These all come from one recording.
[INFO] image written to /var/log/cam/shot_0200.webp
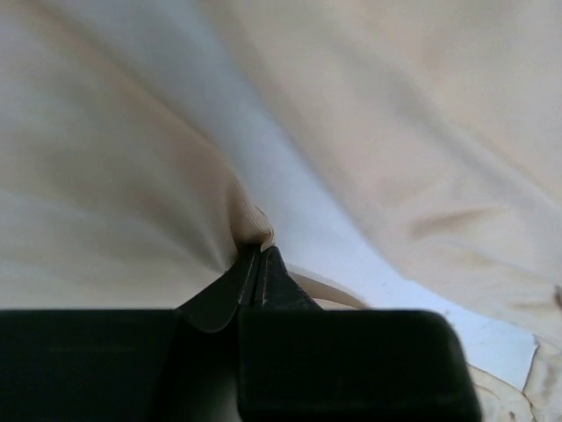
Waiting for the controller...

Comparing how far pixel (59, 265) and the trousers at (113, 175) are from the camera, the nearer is the trousers at (113, 175).
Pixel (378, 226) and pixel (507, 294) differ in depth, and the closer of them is pixel (378, 226).
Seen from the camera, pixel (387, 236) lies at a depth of 15.1 cm.
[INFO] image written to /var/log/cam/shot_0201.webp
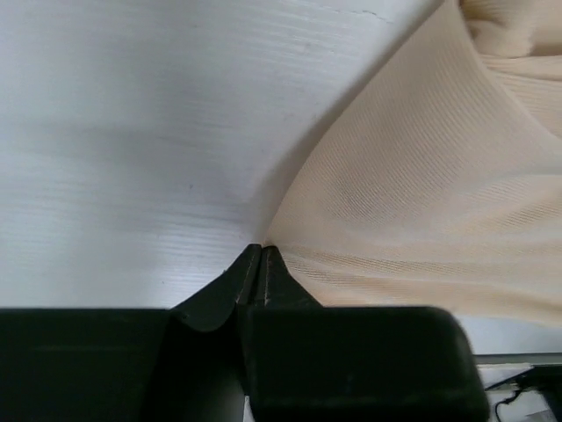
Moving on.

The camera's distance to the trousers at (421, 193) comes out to 13.2 cm.
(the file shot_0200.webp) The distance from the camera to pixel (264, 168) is 12.1 cm.
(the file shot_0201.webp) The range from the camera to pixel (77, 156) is 12.2 cm.
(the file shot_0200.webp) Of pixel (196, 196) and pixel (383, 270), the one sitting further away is pixel (383, 270).
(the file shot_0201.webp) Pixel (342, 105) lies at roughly 11.9 cm from the camera.
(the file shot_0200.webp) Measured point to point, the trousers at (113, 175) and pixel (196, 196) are 2.8 cm apart.
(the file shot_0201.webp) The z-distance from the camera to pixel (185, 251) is 17.4 cm.
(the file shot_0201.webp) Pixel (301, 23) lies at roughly 9.6 cm from the camera.
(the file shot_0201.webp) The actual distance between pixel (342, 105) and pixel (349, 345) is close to 10.1 cm.
